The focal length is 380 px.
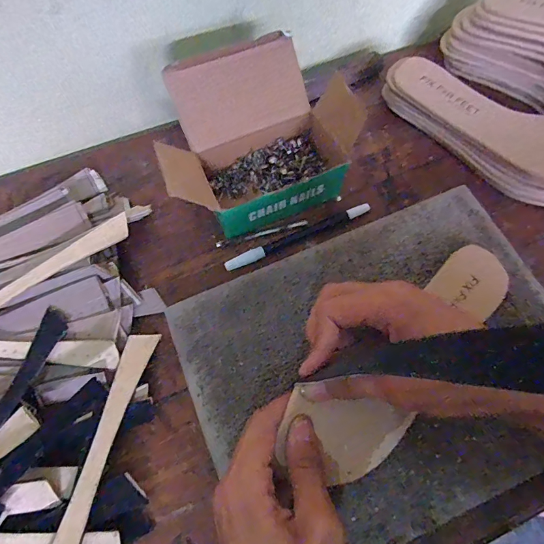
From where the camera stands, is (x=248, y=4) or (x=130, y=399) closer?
(x=130, y=399)

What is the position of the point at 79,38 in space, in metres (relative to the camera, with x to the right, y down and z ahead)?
(-0.163, -0.199, 0.326)

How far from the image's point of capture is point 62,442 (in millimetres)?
266

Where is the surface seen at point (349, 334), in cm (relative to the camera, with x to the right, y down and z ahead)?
(4.7, 3.8, 23.2)

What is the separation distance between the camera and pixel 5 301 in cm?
31.2

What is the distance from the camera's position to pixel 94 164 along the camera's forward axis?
15.77 inches

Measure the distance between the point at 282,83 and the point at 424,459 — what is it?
325mm

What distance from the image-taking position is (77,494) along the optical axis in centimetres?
25.2

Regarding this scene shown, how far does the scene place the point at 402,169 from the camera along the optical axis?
0.39 m

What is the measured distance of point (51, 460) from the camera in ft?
0.86

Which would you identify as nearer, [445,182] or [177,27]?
[177,27]

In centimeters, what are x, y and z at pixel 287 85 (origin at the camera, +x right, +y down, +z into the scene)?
(1.4, -16.9, 34.7)

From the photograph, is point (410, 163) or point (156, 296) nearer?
point (156, 296)

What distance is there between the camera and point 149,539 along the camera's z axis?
258 mm

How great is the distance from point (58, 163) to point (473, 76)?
46.8cm

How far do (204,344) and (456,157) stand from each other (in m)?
0.31

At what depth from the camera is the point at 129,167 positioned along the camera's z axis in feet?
1.31

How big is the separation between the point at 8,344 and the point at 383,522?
30.4cm

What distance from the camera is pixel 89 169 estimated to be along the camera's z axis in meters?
0.38

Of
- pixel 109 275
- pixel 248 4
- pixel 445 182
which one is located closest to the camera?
pixel 109 275

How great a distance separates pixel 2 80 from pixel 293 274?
304 mm

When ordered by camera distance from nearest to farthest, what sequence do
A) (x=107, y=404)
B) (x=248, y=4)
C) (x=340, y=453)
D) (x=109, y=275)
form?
(x=340, y=453)
(x=107, y=404)
(x=109, y=275)
(x=248, y=4)

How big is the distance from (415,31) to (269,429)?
487 millimetres
